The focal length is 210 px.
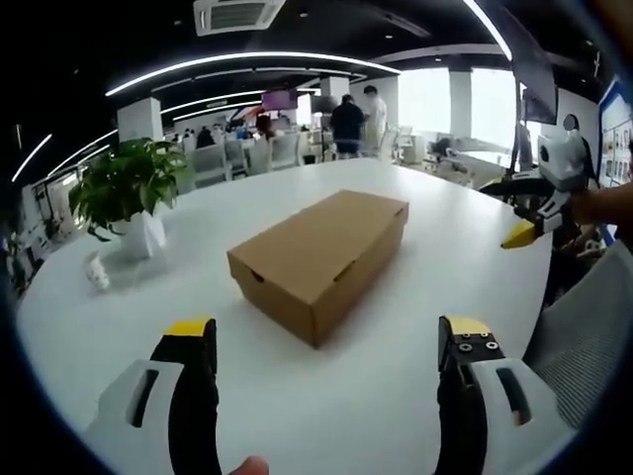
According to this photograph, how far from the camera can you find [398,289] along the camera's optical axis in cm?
31.2

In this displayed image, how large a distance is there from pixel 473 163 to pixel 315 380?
7.975 feet

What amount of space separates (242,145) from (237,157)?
0.20 m

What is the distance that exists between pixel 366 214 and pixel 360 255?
11.5cm

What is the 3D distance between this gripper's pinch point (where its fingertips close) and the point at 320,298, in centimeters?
7.2

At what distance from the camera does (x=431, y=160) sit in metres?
4.19

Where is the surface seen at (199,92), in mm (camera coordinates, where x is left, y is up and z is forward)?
(3793, 4108, 4445)

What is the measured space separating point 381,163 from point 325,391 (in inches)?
44.65

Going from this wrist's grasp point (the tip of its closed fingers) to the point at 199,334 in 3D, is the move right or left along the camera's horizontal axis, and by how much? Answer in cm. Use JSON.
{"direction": "left", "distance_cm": 5.9}

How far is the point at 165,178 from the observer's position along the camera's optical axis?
42.1 centimetres

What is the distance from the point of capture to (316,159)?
438.0cm

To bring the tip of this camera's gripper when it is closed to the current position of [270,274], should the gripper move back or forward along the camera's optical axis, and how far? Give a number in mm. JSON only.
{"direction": "forward", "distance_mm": 99}

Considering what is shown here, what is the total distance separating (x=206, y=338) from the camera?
7.8cm

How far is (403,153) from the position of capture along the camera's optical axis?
14.527ft

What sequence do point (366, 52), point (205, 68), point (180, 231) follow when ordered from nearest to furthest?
1. point (180, 231)
2. point (205, 68)
3. point (366, 52)

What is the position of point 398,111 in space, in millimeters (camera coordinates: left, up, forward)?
(-2031, 3300, 4961)

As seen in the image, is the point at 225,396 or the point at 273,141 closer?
the point at 225,396

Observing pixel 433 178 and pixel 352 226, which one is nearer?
pixel 352 226

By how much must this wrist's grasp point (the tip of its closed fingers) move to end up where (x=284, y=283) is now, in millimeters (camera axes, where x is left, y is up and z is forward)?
(40, -6, 86)

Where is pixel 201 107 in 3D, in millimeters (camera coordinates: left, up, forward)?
(3960, 3885, 4985)

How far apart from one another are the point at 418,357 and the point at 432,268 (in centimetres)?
18.5

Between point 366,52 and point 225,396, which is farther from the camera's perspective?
point 366,52

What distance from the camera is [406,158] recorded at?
14.634 ft

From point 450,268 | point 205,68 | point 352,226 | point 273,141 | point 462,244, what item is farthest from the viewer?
point 205,68

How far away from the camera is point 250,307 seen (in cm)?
29.2

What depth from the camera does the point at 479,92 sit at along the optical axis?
2.94 meters

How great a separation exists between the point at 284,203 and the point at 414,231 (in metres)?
0.40
